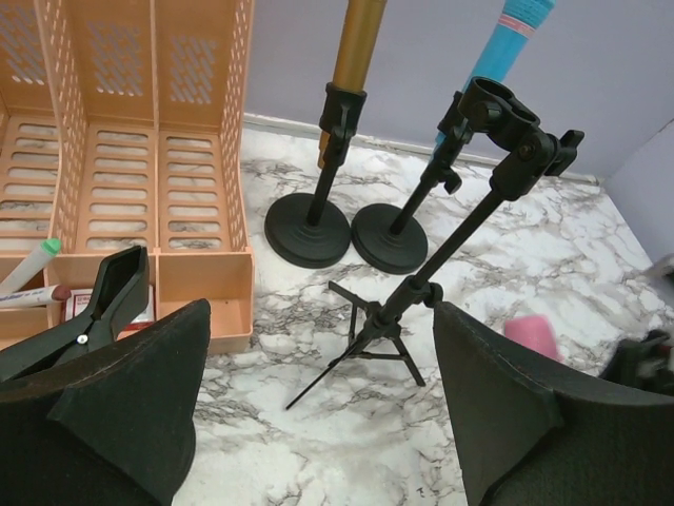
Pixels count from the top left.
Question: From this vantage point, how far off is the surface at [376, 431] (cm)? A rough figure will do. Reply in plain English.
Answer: The z-distance from the camera to the surface at [376, 431] is 42 centimeters.

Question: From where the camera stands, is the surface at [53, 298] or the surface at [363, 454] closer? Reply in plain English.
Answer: Looking at the surface at [53, 298] and the surface at [363, 454], the camera sits closer to the surface at [53, 298].

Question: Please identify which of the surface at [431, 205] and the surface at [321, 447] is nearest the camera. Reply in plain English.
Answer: Of the surface at [431, 205] and the surface at [321, 447], nearest the camera position is the surface at [321, 447].

